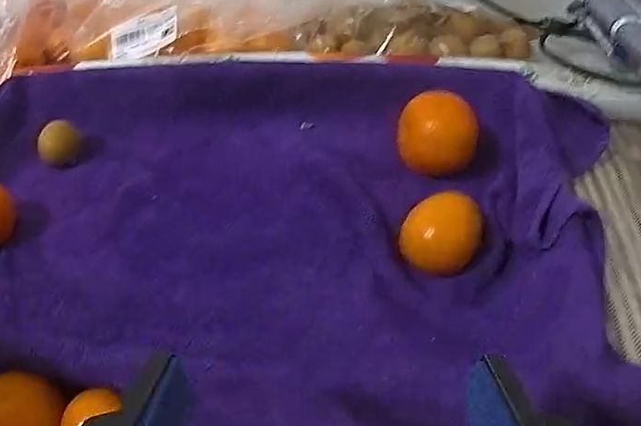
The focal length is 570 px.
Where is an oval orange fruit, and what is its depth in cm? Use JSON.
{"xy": [442, 229], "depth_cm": 22.4}
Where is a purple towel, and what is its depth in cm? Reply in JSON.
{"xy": [225, 220], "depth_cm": 27.1}
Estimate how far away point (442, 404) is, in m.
0.160
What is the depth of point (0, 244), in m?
0.260
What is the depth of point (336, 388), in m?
0.165
